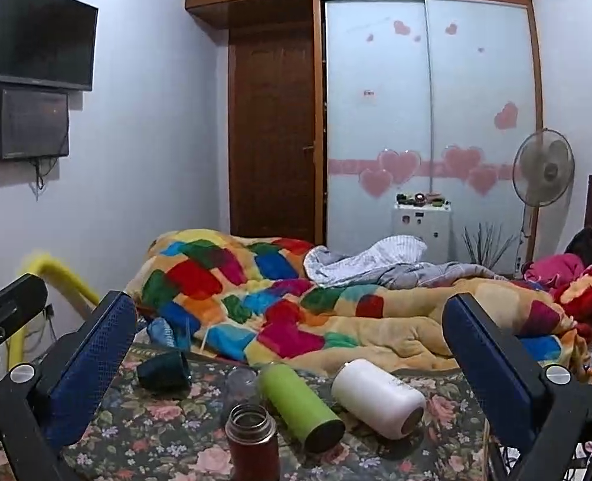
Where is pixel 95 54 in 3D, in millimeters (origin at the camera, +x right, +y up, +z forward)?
(-1057, 943, 1515)

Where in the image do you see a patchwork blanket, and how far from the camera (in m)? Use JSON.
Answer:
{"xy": [297, 306], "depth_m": 1.043}

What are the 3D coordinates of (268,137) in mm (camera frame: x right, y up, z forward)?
(-235, 887, 3073)

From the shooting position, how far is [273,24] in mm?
2792

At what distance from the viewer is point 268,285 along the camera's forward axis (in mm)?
1260

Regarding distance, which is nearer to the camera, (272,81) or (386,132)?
(386,132)

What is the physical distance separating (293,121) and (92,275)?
205.0cm

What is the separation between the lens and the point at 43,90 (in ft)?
3.878

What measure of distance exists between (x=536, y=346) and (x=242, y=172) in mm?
2843

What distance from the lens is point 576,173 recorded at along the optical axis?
1576 millimetres

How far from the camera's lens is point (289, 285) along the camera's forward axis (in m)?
1.186

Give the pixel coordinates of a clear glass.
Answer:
(241, 380)

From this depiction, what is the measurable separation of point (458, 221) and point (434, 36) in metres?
1.252

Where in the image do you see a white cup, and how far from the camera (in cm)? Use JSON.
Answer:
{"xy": [379, 398], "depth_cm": 47.4}

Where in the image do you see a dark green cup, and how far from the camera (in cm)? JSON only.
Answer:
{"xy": [164, 369], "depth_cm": 57.3}

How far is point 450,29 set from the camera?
77.78 inches

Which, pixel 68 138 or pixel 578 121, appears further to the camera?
pixel 578 121

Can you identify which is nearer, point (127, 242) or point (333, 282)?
point (333, 282)

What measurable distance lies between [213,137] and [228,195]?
21.92 inches

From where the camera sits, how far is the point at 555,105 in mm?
1752

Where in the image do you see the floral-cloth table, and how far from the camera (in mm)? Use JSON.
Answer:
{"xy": [178, 464], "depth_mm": 430}

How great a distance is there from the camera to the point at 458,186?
223.7 cm

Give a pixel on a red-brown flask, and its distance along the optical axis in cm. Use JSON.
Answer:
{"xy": [253, 445], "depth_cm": 36.6}
